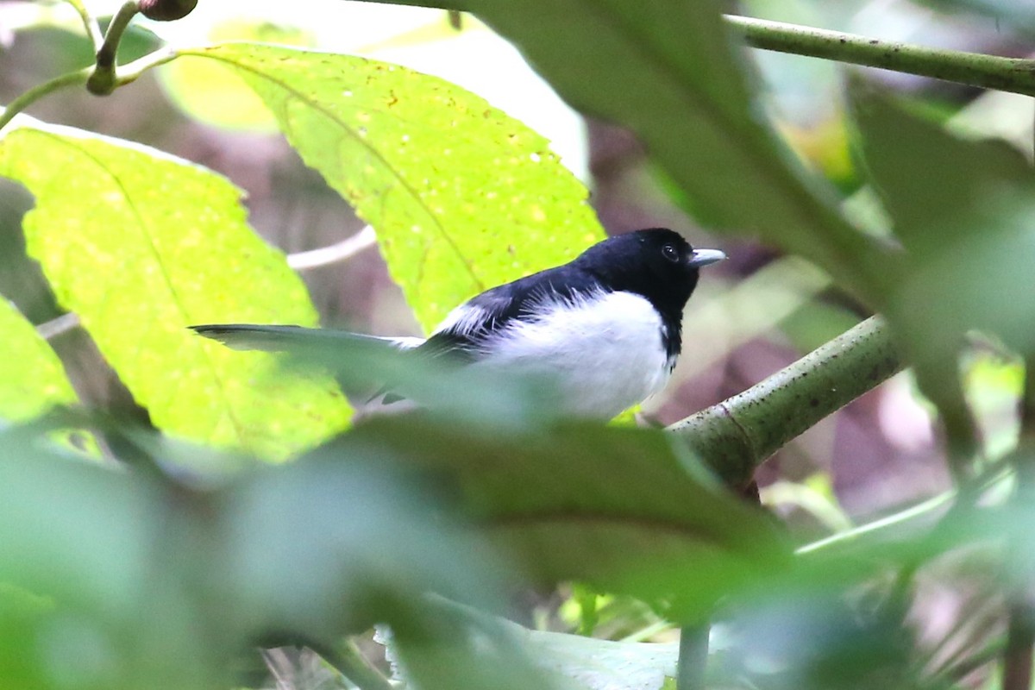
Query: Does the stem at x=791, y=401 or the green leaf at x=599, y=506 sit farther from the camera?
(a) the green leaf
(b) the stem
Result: (b) the stem
